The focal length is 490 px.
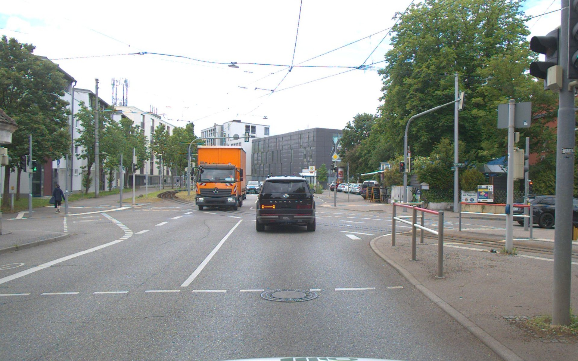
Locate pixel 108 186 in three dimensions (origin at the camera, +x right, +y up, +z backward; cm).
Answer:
(-2492, -109, -6542)

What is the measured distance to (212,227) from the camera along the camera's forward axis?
17305 mm

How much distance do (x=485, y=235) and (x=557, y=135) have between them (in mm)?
21225

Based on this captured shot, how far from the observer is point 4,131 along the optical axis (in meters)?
14.7

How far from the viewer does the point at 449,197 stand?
109ft

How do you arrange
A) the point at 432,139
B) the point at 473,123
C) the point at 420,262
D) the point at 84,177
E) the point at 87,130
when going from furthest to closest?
the point at 84,177 > the point at 87,130 > the point at 432,139 > the point at 473,123 > the point at 420,262

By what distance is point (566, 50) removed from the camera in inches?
197

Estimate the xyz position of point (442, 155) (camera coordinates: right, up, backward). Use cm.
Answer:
(998, 144, -3256)

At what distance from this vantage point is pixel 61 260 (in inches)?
390

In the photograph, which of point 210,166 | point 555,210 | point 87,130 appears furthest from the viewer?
point 87,130

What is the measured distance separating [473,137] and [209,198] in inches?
937

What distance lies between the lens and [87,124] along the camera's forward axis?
46.7 metres

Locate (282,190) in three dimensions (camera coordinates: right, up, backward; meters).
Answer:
(-0.39, -0.42, -16.30)

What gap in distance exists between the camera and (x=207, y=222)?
19384mm

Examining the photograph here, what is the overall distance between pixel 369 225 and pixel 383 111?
30419 mm

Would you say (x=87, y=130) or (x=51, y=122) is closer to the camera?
(x=51, y=122)

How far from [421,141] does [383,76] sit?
724 cm

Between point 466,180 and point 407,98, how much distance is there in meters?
10.4

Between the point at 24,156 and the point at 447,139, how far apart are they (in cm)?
3034

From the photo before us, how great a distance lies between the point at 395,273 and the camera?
7.86m

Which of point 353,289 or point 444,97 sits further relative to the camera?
point 444,97

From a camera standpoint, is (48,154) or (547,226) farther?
(48,154)

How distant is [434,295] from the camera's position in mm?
6302
